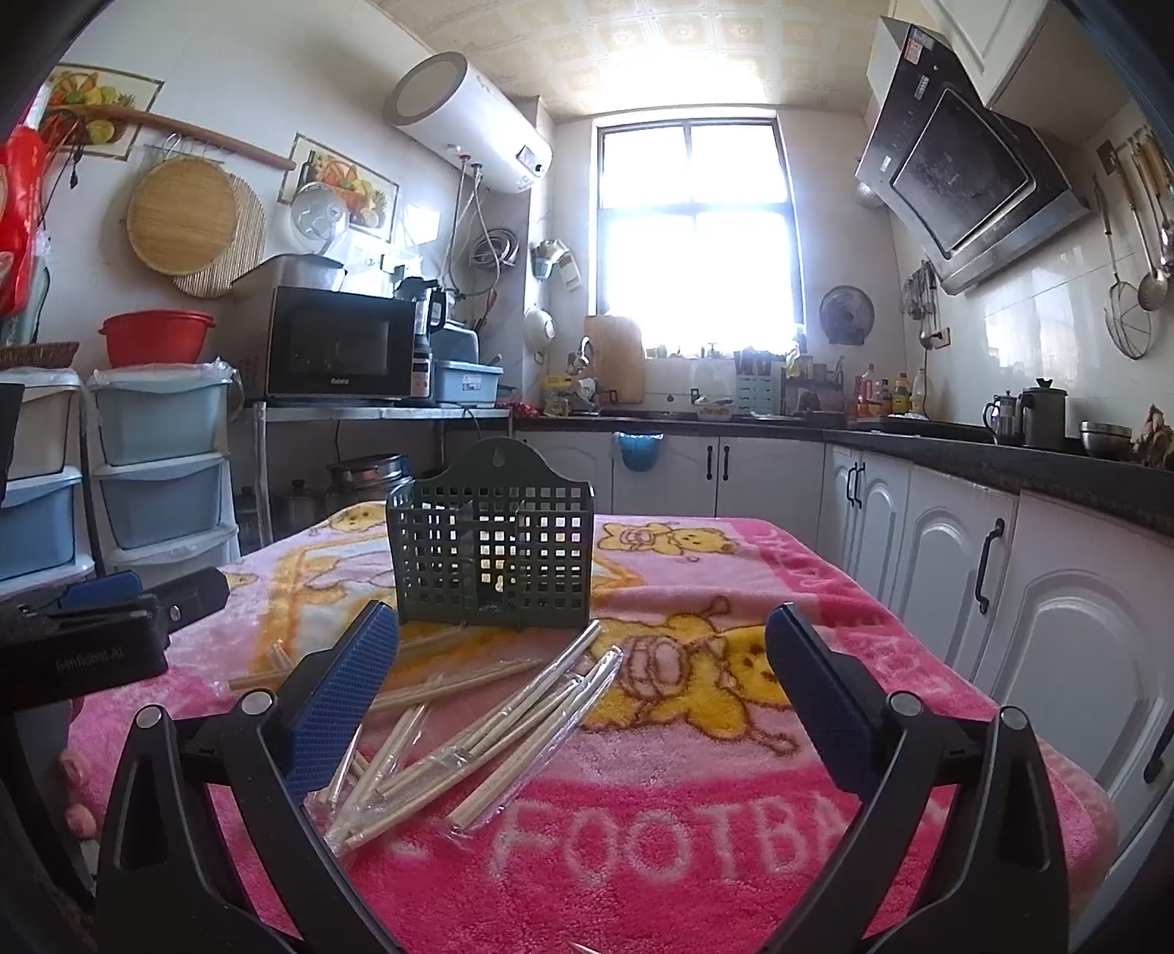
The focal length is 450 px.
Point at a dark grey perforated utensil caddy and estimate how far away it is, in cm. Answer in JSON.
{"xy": [491, 541], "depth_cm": 36.9}
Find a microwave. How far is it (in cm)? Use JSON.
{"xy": [295, 343], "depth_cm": 83.6}
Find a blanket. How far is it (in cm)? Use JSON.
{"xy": [690, 813], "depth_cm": 16.8}
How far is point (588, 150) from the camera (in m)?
2.18
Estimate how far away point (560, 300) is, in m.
2.31
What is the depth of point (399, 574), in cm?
36.7
